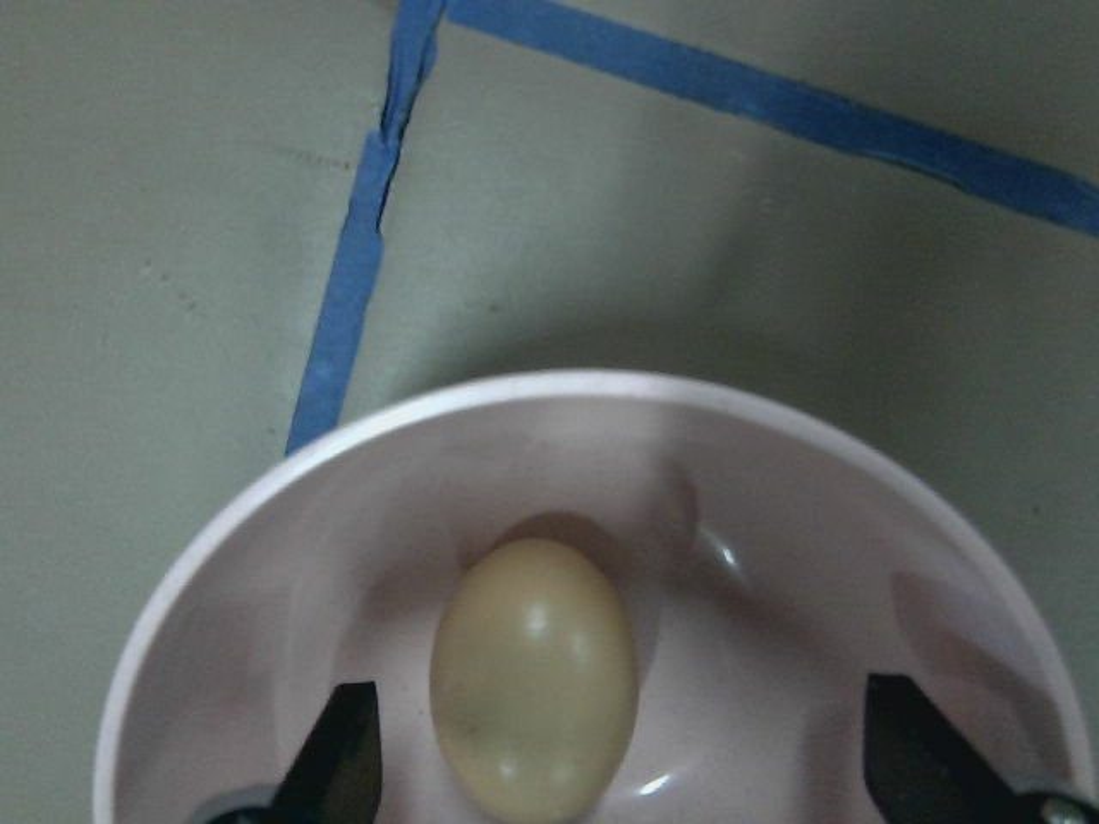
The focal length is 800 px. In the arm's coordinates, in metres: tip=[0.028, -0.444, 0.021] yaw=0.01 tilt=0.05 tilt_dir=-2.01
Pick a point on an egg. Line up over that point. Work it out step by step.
Egg: pixel (533, 656)
Going straight down, the gripper lands at: (616, 700)
Error right in the image ≈ -0.016 m
Error up in the image ≈ 0.013 m
Image right, in the arm's axes = (cos(yaw), sin(yaw)) = (cos(0.01), sin(0.01)) = (1.000, 0.010)
Image up, in the arm's axes = (-sin(yaw), cos(yaw)) = (-0.010, 1.000)
Move = error right × image right + error up × image up = -0.016 × (1.000, 0.010) + 0.013 × (-0.010, 1.000) = (-0.016, 0.013) m
Goal = tip + move = (0.028, -0.444) + (-0.016, 0.013) = (0.012, -0.431) m
Distance to move = √((-0.016)² + 0.013²) = 0.021 m
Lined up before the move (within 0.02 m)? 0.021 ≥ 0.02, so no
